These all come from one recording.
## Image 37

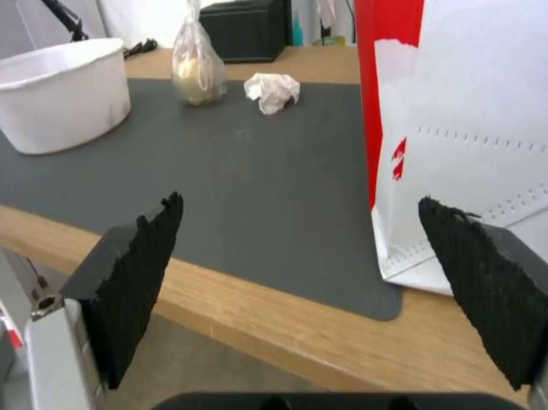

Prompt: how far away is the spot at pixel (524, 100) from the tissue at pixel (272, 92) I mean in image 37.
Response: Roughly 14.3 inches.

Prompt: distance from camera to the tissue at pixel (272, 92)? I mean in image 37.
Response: I'd say 18.4 inches.

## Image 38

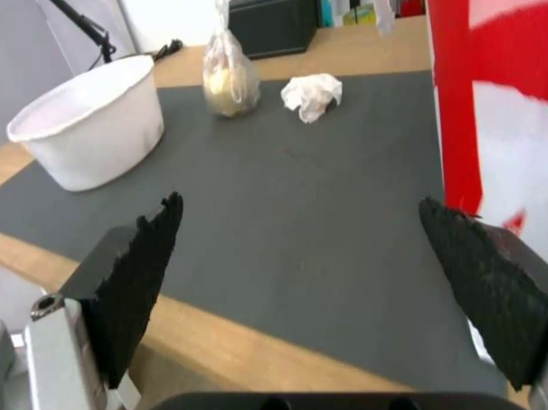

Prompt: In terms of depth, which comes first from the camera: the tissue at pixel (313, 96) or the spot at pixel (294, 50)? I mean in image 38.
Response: The tissue at pixel (313, 96), by the look of it.

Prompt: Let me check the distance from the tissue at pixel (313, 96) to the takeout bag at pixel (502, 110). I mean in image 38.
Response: Somewhere around 12.0 inches.

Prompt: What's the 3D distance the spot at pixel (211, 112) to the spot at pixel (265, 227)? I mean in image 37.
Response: The distance is about 10.8 inches.

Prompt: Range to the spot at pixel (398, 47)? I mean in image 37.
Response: It's roughly 6.8 inches from the lens.

